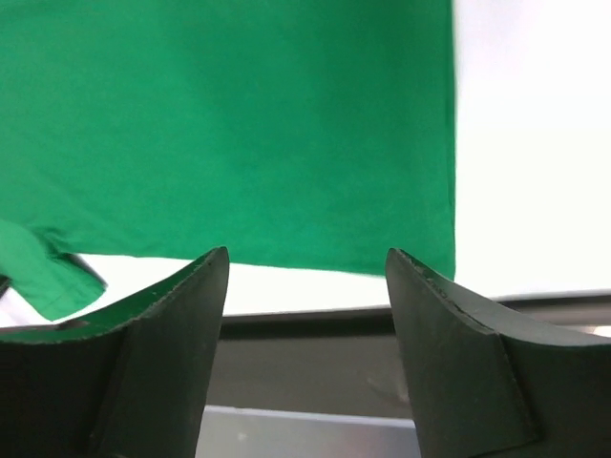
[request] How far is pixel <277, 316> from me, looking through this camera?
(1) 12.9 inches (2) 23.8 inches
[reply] (1)
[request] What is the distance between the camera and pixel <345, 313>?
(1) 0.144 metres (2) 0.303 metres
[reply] (2)
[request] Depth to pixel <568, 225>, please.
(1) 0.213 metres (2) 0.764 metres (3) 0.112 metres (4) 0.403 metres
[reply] (1)
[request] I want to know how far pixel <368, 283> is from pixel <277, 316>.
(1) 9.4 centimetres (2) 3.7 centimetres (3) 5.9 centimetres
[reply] (1)
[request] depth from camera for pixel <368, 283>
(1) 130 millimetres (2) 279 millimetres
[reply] (2)
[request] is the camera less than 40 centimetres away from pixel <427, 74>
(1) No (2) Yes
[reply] (2)
